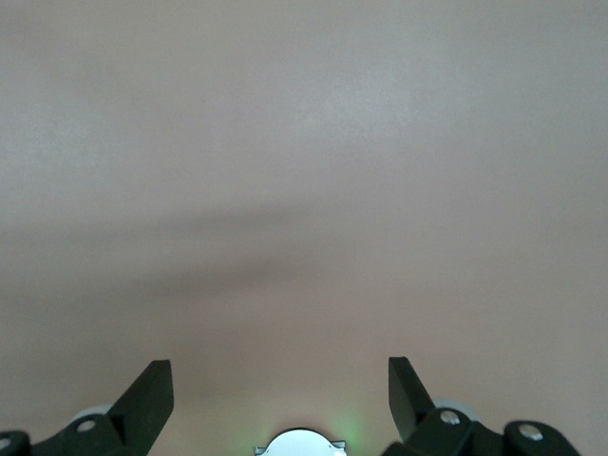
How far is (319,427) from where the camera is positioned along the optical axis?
728mm

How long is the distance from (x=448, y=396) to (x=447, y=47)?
2.072 feet

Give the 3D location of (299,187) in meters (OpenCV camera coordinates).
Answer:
(-0.011, -0.071, 0.628)

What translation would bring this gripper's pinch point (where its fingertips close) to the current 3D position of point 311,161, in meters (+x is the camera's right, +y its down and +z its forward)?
(0.019, -0.175, 0.454)

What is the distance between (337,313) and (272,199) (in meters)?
0.24

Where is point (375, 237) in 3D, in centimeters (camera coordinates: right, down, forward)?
(12.2, 1.5, 64.6)

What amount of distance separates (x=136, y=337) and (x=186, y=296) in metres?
0.13

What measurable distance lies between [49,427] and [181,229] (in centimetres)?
50.1

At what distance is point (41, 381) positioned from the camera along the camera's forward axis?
27.76 inches

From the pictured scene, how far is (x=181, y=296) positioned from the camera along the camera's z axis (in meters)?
0.67

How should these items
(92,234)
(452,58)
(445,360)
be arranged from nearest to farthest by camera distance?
(452,58), (92,234), (445,360)

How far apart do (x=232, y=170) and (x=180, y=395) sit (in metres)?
0.45

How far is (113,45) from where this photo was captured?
579 millimetres

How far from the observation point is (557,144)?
61.2 centimetres

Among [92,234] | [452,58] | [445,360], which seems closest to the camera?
[452,58]

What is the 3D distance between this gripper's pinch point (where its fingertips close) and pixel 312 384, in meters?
0.59

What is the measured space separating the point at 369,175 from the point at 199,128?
294 millimetres

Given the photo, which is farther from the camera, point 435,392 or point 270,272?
point 435,392

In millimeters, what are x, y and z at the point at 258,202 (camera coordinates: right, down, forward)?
(-82, -46, 633)

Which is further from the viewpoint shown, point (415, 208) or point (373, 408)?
point (373, 408)

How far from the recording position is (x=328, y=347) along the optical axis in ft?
2.27

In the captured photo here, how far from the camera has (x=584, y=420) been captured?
28.46 inches

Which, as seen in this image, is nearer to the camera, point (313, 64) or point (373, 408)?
point (313, 64)

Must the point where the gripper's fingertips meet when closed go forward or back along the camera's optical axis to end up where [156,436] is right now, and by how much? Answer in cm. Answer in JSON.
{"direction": "back", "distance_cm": 3.0}

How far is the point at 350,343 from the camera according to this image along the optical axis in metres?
0.69

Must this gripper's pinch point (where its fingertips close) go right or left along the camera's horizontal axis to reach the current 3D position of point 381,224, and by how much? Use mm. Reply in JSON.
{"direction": "right", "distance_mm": 141}

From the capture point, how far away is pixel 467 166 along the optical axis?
0.62 meters
